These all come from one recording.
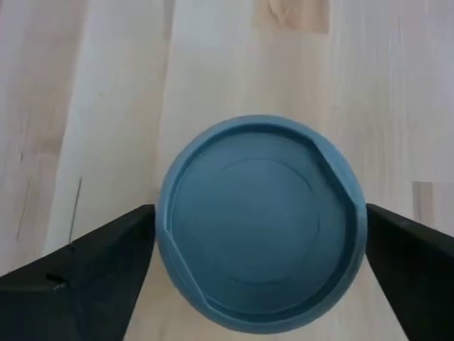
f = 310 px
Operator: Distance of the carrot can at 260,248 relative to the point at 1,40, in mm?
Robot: 162 millimeters
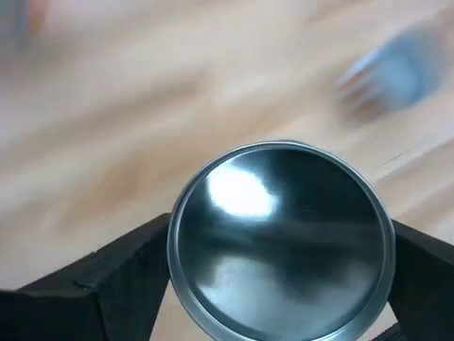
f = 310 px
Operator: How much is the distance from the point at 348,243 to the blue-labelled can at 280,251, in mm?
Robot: 21 millimeters
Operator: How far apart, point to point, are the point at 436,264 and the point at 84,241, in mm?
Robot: 274 millimeters
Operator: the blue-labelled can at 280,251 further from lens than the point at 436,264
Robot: yep
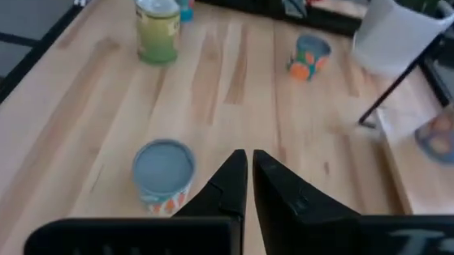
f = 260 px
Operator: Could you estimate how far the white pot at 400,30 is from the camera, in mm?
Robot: 457 millimeters
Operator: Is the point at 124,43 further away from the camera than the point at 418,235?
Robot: yep
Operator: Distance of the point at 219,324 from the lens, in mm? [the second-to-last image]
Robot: 87 millimeters
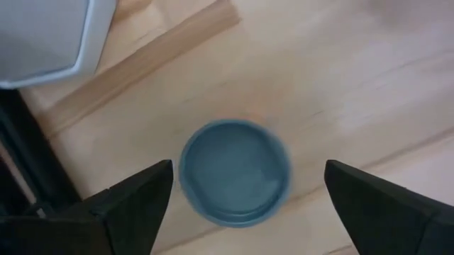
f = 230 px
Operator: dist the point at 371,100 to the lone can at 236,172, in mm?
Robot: 119 millimeters
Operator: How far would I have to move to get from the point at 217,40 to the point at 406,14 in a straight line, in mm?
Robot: 139 millimeters
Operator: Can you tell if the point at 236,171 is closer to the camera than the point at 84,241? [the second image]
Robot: yep
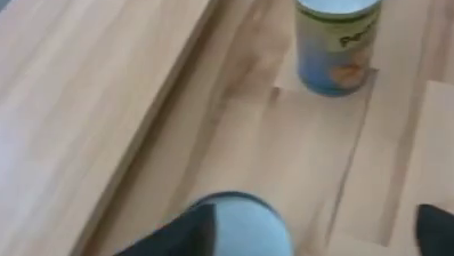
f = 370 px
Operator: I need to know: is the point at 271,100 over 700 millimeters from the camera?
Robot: nope
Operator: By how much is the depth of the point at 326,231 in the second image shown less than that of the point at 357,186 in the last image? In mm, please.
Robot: 191 millimeters
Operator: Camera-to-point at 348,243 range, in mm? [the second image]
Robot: 90 millimeters
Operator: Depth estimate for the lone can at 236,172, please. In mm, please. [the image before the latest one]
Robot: 158 millimeters
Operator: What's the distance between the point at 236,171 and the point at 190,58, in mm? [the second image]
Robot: 227 millimeters
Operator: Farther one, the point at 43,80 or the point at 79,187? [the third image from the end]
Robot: the point at 43,80
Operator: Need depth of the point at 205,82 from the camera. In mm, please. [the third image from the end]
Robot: 434 millimeters
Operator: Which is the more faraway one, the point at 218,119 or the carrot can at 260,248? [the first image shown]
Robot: the point at 218,119
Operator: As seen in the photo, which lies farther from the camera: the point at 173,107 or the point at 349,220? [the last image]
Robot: the point at 173,107
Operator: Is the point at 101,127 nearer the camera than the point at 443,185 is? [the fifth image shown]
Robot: nope
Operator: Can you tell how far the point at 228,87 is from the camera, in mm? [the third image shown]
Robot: 439 millimeters
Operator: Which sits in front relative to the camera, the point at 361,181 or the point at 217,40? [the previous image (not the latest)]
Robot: the point at 361,181
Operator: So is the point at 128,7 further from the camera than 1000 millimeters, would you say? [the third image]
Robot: nope
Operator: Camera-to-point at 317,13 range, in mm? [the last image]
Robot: 249 millimeters
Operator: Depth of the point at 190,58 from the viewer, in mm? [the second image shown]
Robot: 295 millimeters
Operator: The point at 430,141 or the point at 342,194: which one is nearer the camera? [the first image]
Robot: the point at 342,194
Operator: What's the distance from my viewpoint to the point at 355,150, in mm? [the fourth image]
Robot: 183 millimeters
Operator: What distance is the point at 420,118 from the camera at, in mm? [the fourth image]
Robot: 173 millimeters
